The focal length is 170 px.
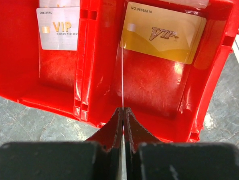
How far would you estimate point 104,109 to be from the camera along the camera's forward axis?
23.6cm

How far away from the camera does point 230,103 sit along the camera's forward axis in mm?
219

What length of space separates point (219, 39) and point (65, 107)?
200mm

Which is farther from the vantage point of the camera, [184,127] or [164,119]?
[164,119]

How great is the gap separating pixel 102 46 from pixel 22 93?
0.493 ft

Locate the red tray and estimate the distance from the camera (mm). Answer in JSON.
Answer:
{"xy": [32, 100], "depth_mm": 248}

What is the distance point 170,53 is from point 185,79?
0.133 feet

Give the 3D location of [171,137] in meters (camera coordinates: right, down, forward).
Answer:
(0.064, 0.058, 0.209)

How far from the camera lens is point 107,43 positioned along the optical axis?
0.614ft

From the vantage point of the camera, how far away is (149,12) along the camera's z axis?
19.8 cm

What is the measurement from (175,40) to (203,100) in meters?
0.083

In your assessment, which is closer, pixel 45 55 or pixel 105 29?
pixel 105 29

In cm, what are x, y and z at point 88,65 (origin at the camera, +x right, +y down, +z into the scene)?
(-3.0, -2.4, 16.8)

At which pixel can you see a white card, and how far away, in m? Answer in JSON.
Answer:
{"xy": [58, 29], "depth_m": 0.235}

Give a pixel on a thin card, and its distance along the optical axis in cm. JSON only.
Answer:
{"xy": [122, 73], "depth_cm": 23.4}

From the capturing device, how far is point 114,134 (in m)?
0.086

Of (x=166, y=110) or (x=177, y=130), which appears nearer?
(x=177, y=130)

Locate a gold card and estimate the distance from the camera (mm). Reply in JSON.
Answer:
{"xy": [162, 33], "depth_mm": 202}

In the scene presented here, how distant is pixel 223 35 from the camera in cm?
13.1

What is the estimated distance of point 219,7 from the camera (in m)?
0.142

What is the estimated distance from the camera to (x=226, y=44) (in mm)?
132
